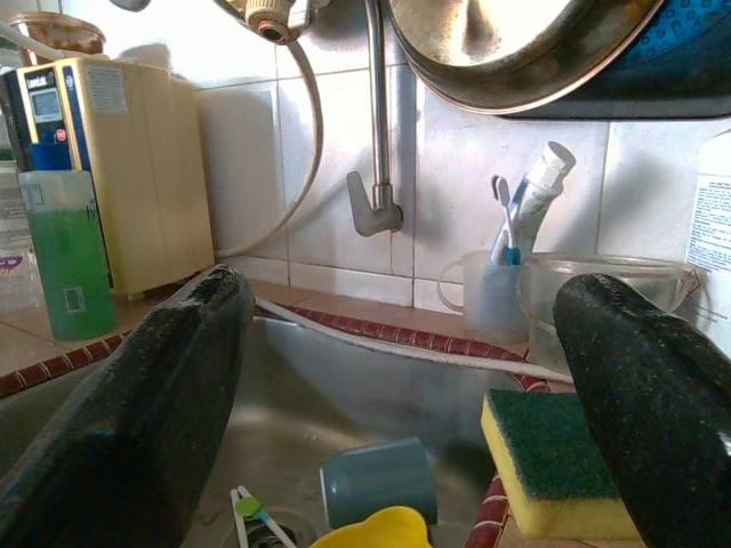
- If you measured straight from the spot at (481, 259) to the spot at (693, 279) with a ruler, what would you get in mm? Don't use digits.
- One hundred seventy-three millimetres
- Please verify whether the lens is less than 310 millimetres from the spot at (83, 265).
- No
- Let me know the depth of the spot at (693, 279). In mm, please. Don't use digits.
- Three hundred fifty-one millimetres
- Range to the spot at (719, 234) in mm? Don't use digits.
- Three hundred thirty-five millimetres
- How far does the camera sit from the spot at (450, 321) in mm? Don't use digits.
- Five hundred seventeen millimetres
